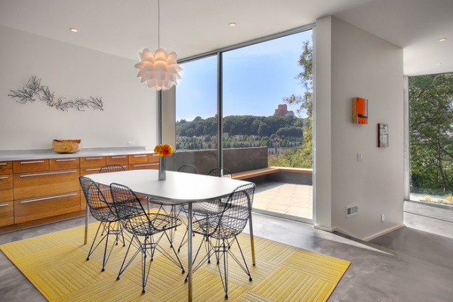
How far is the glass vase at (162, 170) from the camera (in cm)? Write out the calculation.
Endpoints: (162, 156), (162, 180)
True size ≈ 26.6 cm
Apparent size = 180 − 156 = 24 px
Focal length ≈ 280 px
Depth = focal length × true size / apparent size = 280 × 26.6 / 24 = 310.3 cm
